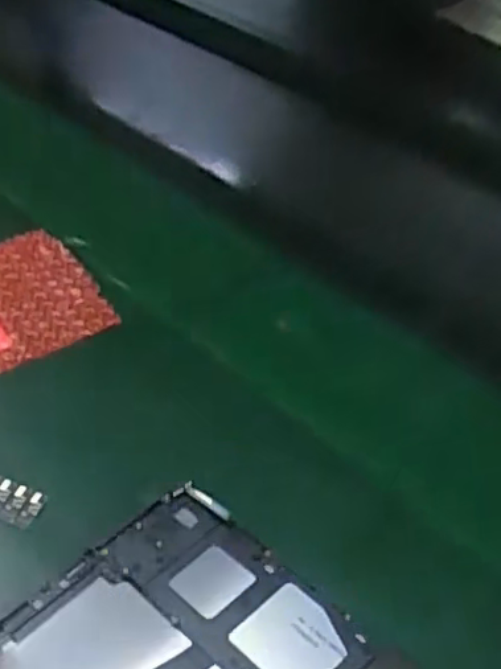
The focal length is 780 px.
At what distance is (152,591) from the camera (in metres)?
0.34

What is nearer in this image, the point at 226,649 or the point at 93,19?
the point at 226,649

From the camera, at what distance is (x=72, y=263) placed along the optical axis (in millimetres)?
531

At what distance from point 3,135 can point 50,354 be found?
0.37 m

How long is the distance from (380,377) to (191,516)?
0.639 ft

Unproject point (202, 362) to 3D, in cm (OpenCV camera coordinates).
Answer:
(-3.0, 1.9, 48.4)

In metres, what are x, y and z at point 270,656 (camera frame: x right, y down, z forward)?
(0.010, 0.135, 0.315)

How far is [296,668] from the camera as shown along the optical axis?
312 mm

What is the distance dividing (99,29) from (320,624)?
0.85 metres

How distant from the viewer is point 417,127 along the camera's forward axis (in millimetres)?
907

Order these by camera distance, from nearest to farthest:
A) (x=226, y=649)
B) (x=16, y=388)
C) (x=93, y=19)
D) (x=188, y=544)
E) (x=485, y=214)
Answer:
(x=226, y=649)
(x=188, y=544)
(x=16, y=388)
(x=485, y=214)
(x=93, y=19)

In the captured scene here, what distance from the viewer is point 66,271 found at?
1.737 ft

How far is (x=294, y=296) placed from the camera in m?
0.56

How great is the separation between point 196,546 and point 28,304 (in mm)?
230

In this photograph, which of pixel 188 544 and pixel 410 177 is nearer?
pixel 188 544

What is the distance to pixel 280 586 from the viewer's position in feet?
1.12

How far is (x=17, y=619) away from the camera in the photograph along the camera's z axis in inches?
12.49

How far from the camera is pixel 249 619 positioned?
0.33 meters

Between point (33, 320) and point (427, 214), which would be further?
point (427, 214)

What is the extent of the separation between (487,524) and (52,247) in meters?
0.33

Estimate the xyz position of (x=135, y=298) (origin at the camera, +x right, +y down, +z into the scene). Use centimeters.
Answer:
(-7.6, -2.2, 52.0)

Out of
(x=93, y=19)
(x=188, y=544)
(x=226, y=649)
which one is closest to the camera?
(x=226, y=649)
